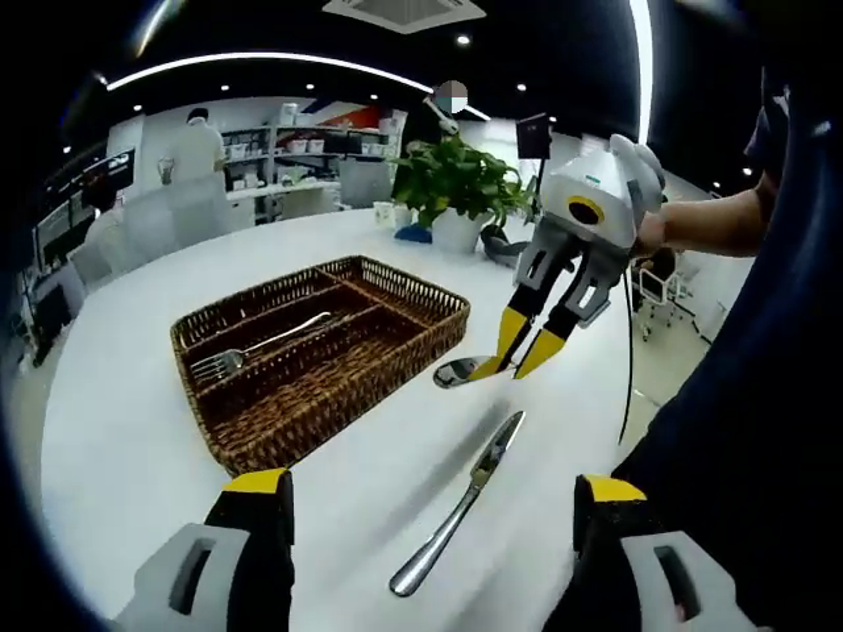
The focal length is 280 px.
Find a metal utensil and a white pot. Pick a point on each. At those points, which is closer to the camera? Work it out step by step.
Metal utensil: pixel (414, 572), depth ≈ 14.5 cm
White pot: pixel (455, 231), depth ≈ 72.2 cm
Compare the depths: 14.5 < 72.2
Answer: metal utensil
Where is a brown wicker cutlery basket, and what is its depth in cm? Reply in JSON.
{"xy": [265, 415], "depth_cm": 22.5}
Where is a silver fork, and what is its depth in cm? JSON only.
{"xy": [220, 365], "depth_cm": 24.5}
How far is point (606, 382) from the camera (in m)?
0.367
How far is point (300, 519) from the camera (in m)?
0.160
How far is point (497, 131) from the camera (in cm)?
411.7
